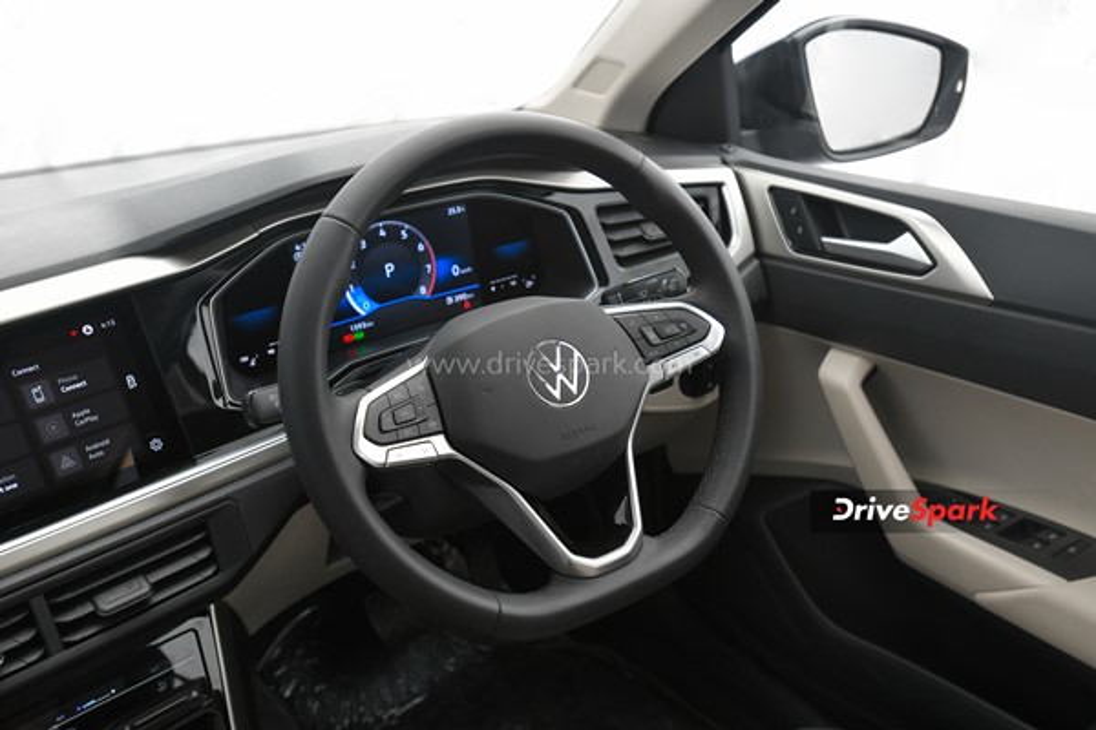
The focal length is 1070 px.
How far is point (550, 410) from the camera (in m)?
0.698
